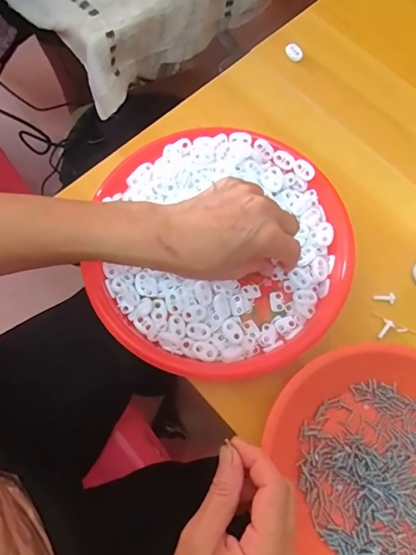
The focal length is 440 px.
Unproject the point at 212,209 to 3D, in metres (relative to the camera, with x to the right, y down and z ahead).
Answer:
(0.004, -0.051, 0.328)

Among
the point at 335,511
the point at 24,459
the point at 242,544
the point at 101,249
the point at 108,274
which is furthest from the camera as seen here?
the point at 24,459

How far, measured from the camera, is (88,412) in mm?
601

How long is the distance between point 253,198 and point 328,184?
123 millimetres

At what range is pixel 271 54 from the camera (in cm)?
48.6

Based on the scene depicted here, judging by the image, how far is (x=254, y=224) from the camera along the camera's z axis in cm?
32.2

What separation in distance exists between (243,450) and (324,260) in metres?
0.19

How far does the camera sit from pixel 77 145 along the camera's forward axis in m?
0.74

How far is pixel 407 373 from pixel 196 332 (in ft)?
0.60

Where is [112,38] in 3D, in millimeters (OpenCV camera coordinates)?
(-109, -272, 498)

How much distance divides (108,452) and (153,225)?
32.7 cm

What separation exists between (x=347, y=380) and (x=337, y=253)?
4.49 inches

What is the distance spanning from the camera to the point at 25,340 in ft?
1.75

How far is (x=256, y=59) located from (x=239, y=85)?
0.108 ft

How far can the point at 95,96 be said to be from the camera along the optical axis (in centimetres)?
53.9

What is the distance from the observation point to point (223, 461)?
11.59 inches

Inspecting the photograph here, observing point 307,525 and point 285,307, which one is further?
point 285,307

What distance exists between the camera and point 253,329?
0.39 metres

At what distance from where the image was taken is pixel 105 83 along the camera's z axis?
52.2 centimetres

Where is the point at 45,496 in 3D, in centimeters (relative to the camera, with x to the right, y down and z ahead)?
(-21.1, 28.5, 56.9)

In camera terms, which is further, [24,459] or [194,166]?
[24,459]

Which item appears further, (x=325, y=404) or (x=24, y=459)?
(x=24, y=459)

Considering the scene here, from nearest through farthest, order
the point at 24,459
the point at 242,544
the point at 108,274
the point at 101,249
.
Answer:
the point at 242,544, the point at 101,249, the point at 108,274, the point at 24,459
